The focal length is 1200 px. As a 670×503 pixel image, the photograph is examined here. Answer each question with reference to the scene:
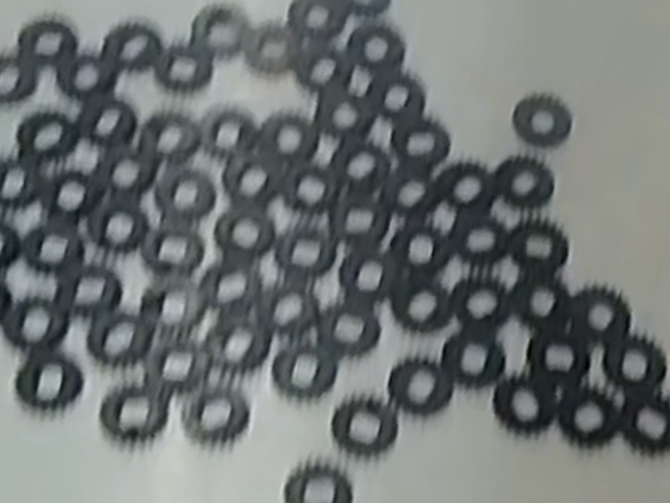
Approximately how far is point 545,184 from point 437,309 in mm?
31

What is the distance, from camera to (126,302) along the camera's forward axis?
0.204 metres

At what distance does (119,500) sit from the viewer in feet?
0.626

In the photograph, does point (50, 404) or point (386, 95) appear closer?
point (50, 404)

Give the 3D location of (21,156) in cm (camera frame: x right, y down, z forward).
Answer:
(-5.5, -1.7, 21.4)

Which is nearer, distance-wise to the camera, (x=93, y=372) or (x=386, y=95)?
(x=93, y=372)

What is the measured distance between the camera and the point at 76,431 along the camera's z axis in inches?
7.68

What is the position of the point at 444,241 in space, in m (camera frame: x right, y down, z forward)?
(0.019, -0.002, 0.209)

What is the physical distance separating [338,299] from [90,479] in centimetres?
4.9

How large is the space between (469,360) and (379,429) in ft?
0.063

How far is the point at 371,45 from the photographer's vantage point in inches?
8.81

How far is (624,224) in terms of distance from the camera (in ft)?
0.688

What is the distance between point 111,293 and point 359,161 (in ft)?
0.160

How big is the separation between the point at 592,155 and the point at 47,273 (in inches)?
3.84

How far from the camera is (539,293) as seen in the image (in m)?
0.205

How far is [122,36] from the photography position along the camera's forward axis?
22.4 cm

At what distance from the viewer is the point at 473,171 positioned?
0.702 feet

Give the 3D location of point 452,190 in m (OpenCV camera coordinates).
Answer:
(0.021, -0.011, 0.213)

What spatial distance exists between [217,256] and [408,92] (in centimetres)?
4.7

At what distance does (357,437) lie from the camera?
19.5 cm
